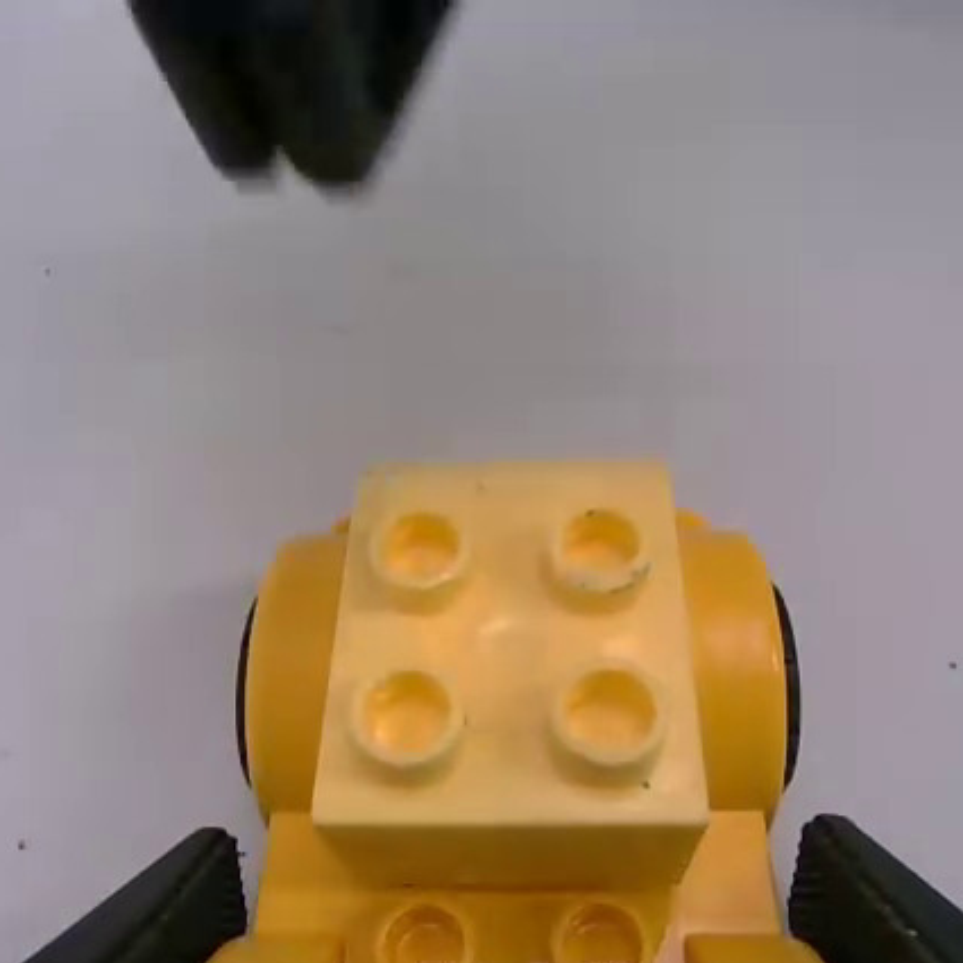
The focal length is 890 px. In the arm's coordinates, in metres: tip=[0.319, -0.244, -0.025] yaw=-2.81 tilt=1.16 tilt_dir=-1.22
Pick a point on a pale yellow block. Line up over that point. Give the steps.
Pale yellow block: pixel (513, 646)
Where the gripper would land: (517, 873)
Error right in the image ~ 0.002 m
Error up in the image ~ 0.011 m
Image right, in the arm's axes = (cos(yaw), sin(yaw)) = (cos(-2.81), sin(-2.81)) = (-0.946, -0.326)
Image up, in the arm's axes = (-sin(yaw), cos(yaw)) = (0.326, -0.946)
Move = error right * image right + error up * image up = 0.002 * (-0.946, -0.326) + 0.011 * (0.326, -0.946) = (0.002, -0.011) m
Target = tip + move = (0.319, -0.244) + (0.002, -0.011) = (0.321, -0.255) m
Length of the move = sqrt(0.002**2 + (-0.011)**2) = 0.011 m
Lined up already (within 0.02 m)? 0.011 < 0.02, so yes
